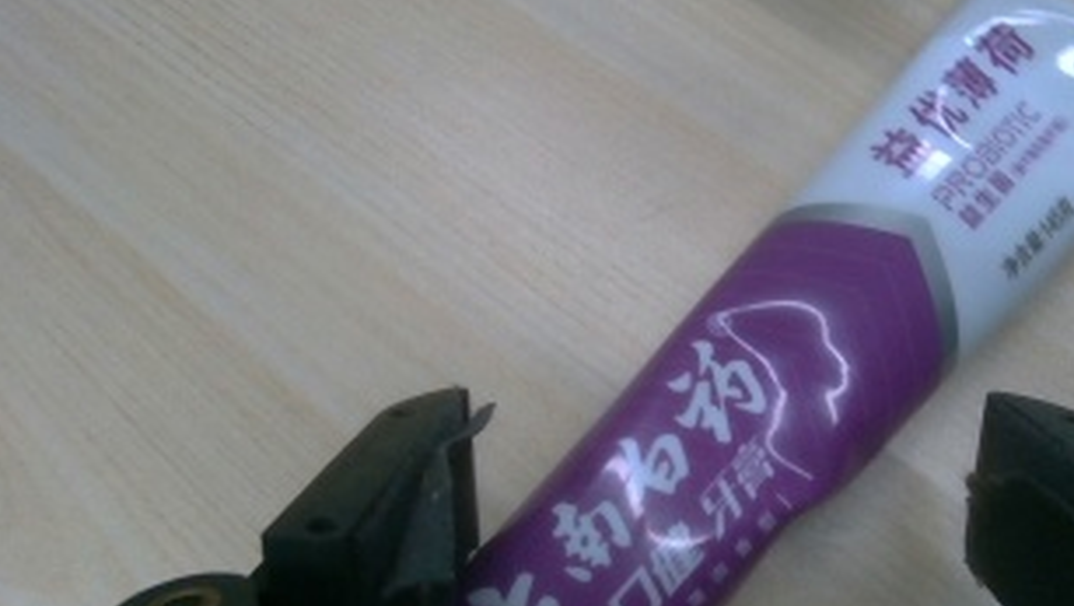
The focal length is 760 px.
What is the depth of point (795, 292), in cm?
10.4
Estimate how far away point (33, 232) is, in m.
0.142
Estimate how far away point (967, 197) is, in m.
0.112
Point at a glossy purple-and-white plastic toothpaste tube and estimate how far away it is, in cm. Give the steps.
Pixel: (981, 169)
Edge pixels: (658, 350), (821, 499)
Apparent size = sqrt((821 - 658)^2 + (499 - 350)^2) = 221 px
True size: about 3.0 cm
Distance from the camera = focal length * true size / apparent size = 760 * 3.0 / 221 = 10.3 cm
